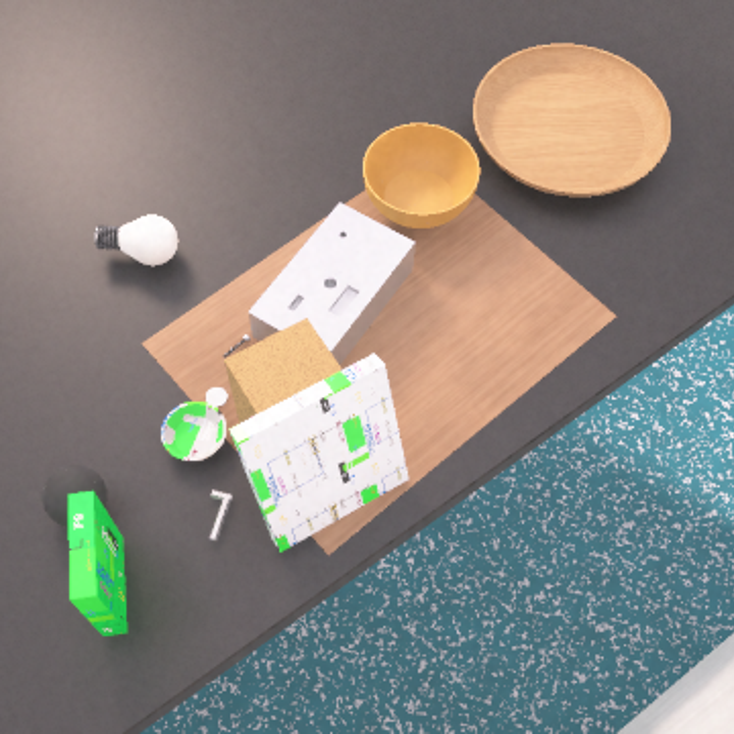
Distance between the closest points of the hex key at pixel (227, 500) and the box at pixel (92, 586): 3.1 inches
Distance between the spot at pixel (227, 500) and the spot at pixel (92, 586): 7.1 inches
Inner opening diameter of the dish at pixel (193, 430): 2.2 inches
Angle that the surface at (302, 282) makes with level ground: 0°
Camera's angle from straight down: 29°
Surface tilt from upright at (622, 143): 90°
